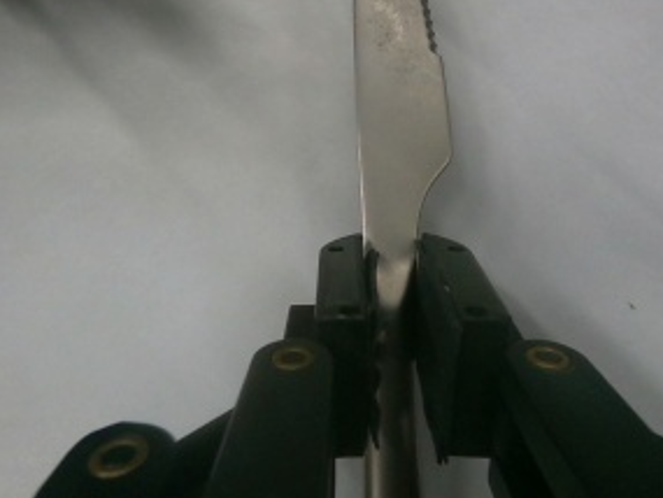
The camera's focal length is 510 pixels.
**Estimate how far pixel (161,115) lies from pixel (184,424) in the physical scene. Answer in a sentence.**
From pixel (184,424) to pixel (161,115) it is 3.5 inches.

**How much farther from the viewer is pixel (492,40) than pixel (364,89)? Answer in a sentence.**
Behind pixel (364,89), at a greater camera distance, sits pixel (492,40), by 2.0 inches.

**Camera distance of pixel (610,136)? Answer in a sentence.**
Pixel (610,136) appears at a camera distance of 5.3 inches.

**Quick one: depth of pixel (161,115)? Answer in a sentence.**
The camera is separated from pixel (161,115) by 6.0 inches.

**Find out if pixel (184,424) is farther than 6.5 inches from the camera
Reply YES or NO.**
NO

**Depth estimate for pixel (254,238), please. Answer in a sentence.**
From the viewpoint of this photo, pixel (254,238) is 5.3 inches away.

